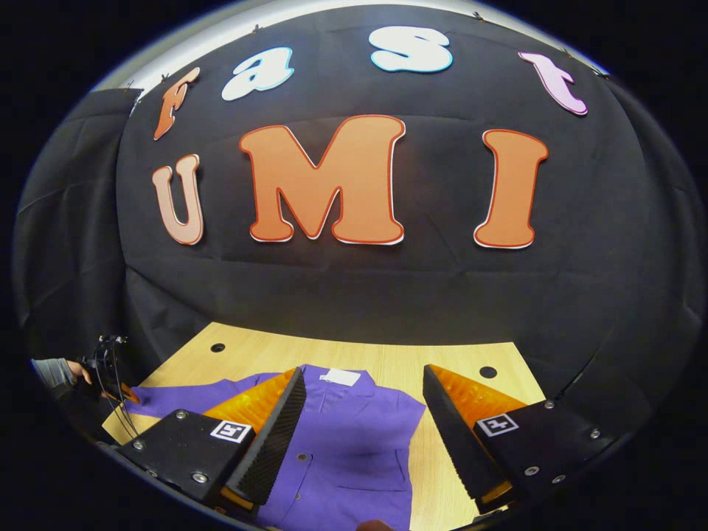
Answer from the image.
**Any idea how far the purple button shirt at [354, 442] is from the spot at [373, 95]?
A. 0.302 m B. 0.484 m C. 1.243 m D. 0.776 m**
D

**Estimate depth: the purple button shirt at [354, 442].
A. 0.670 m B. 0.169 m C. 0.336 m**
C

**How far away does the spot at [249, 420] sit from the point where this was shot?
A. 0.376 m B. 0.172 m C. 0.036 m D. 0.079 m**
D

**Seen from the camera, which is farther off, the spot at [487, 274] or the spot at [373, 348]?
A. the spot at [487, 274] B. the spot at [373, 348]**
B

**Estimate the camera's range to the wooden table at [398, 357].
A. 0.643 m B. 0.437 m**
A

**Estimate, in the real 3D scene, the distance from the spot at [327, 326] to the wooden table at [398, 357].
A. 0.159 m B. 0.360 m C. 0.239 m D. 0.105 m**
C

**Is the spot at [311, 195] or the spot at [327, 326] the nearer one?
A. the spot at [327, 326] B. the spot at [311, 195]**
B

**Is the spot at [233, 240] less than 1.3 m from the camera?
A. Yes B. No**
A

